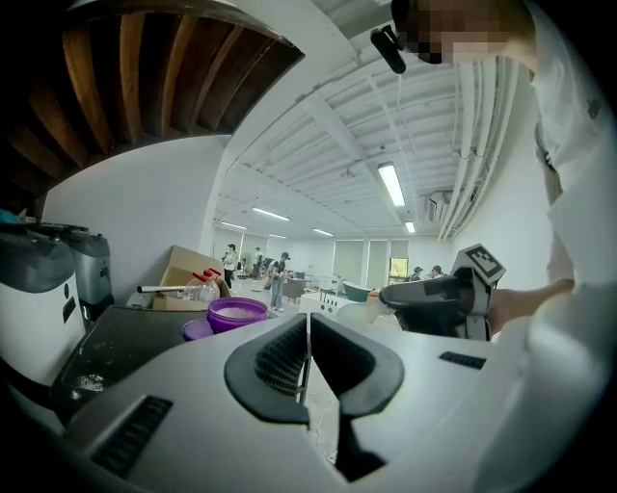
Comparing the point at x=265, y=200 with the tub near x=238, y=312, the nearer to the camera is the tub near x=238, y=312.
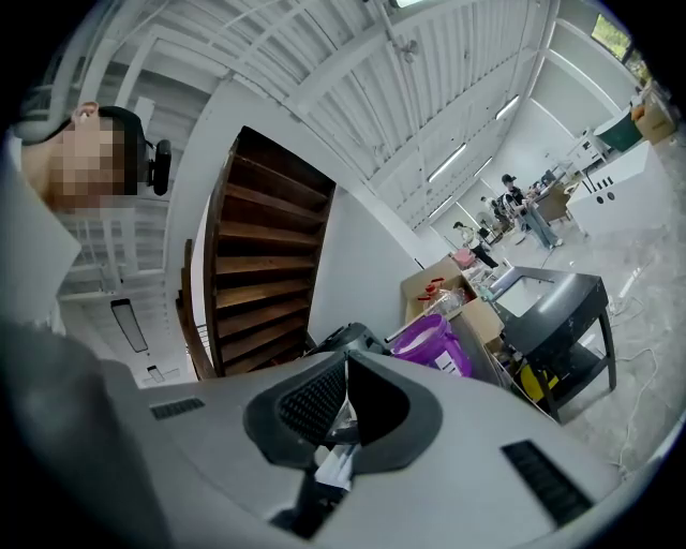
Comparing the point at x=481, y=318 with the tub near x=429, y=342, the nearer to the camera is the tub near x=429, y=342.
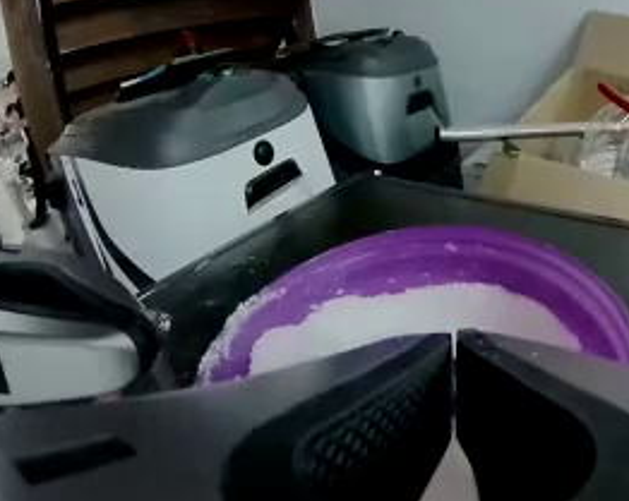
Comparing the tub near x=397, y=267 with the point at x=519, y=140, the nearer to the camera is the tub near x=397, y=267.
